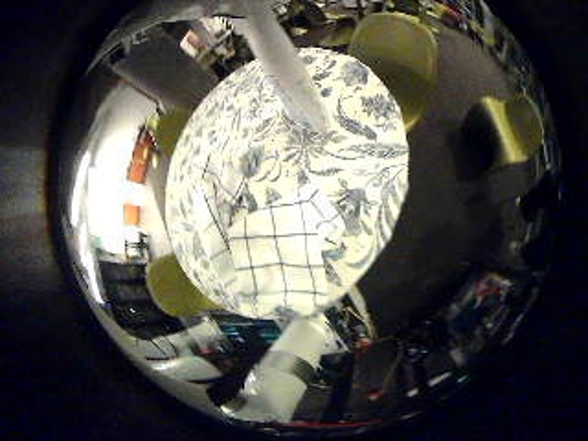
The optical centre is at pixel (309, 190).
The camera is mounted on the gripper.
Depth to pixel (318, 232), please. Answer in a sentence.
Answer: From the viewpoint of this photo, pixel (318, 232) is 8.3 inches away.
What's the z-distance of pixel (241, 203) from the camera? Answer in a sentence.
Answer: In this image, the depth of pixel (241, 203) is roughly 11.7 inches.
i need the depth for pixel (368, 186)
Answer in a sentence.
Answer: Pixel (368, 186) is at a depth of 8.9 inches.
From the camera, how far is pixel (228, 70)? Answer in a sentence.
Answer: The depth of pixel (228, 70) is 73.7 inches.
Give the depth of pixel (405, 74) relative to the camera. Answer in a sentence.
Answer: The distance from the camera to pixel (405, 74) is 16.4 inches.
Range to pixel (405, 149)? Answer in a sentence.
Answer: The range from the camera to pixel (405, 149) is 8.7 inches.
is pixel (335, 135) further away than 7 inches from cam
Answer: yes
